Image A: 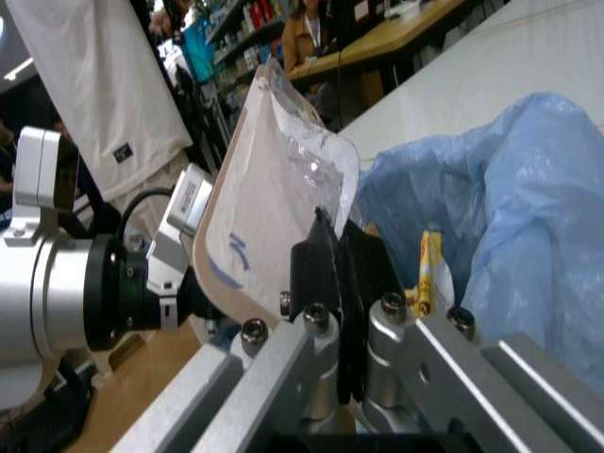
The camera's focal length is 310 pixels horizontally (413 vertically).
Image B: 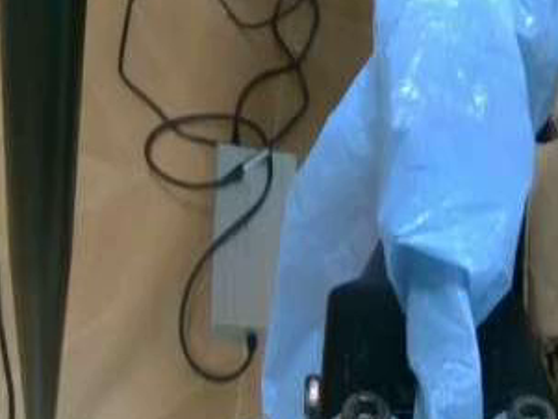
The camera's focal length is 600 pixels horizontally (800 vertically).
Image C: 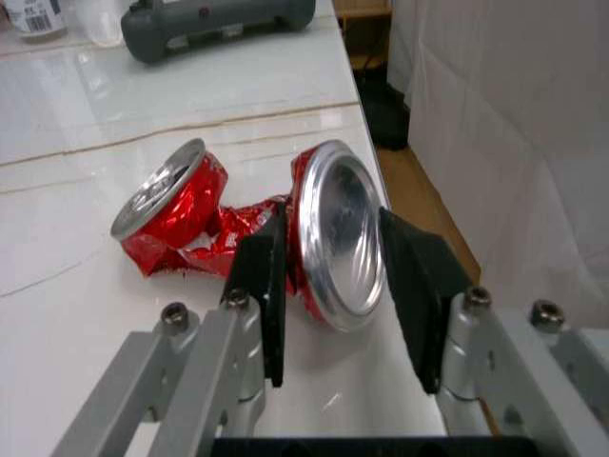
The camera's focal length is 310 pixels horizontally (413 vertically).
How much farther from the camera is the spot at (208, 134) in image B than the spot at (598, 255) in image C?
51.6 cm
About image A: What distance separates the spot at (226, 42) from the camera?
About 353.0 cm
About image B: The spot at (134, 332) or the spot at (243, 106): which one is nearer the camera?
The spot at (134, 332)
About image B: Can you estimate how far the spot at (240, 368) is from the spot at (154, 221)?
About 22.6 cm
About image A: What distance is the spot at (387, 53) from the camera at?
About 117.9 cm
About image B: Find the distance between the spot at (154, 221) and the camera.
About 98.0 cm
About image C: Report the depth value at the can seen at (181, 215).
About 14.4 cm
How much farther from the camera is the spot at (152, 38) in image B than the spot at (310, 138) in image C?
91.9 cm
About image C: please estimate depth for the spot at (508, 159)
About 87.1 cm
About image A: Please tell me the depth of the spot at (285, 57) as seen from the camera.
About 204.6 cm
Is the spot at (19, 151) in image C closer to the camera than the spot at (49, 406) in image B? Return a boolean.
True
